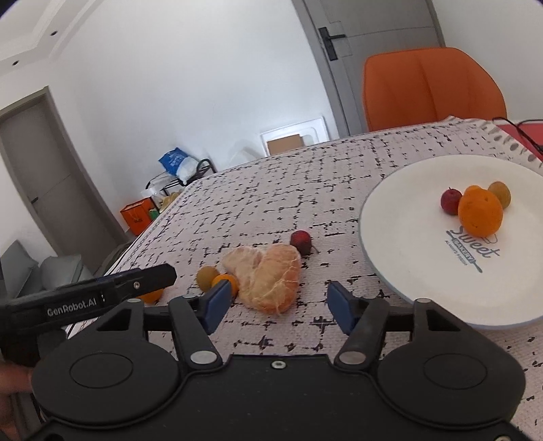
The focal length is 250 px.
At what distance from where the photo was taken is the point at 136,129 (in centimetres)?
185.9

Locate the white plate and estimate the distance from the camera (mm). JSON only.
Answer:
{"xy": [390, 237], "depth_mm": 193}

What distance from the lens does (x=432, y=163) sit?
227 millimetres

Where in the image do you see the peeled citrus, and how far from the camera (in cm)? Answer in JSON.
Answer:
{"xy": [268, 275], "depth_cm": 19.8}

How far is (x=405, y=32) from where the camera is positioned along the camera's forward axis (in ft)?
3.539

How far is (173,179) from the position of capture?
1905 mm

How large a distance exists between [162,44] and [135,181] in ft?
4.372

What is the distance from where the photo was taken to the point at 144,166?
207.8 cm

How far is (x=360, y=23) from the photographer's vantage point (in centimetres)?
112.6

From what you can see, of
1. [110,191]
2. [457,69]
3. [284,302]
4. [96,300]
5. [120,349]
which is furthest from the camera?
[110,191]

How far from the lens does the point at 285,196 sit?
13.55 inches

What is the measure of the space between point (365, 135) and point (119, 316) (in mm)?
486

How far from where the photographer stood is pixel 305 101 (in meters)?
1.528

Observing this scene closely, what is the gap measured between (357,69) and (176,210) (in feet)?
4.711

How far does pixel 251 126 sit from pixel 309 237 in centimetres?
164.9

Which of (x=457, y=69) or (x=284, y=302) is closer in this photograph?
(x=284, y=302)

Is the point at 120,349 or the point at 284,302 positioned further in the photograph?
the point at 284,302

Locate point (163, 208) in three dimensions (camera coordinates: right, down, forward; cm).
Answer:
(-101.0, -13.5, 205.6)

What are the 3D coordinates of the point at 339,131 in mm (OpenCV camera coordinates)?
(406, -620, 1593)
